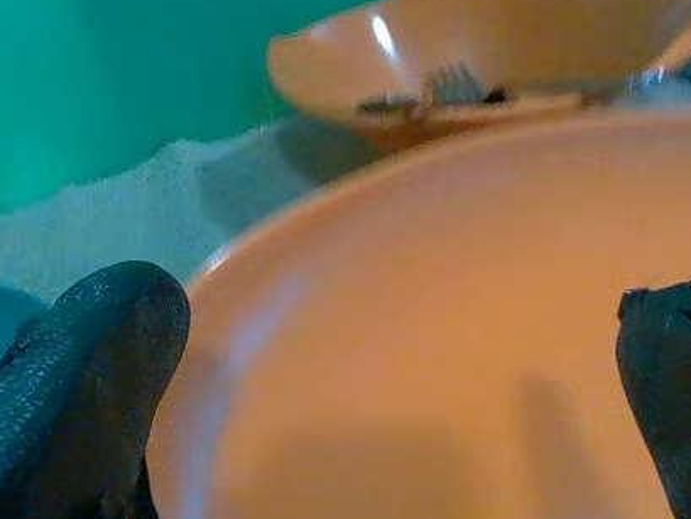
Which is closer to where the photo was taken from, point 521,486 or point 654,384?
A. point 654,384 B. point 521,486

A

Which is closer to where the photo was taken from, point 29,198 or point 80,367?
A. point 80,367 B. point 29,198

A

Which is closer to where the photo was taken from, point 516,76 or point 629,315?
A. point 629,315 B. point 516,76

A

please estimate depth for point 402,193
A. 32.2 cm B. 18.1 cm

B

How far are point 521,486 and point 80,367 from each other?
A. 15.2 cm B. 21.8 cm C. 10.6 cm D. 31.4 cm

C

Straight-line distance, point 516,76 to point 29,198?
A. 146.5 cm B. 48.6 cm C. 84.3 cm D. 28.0 cm

D

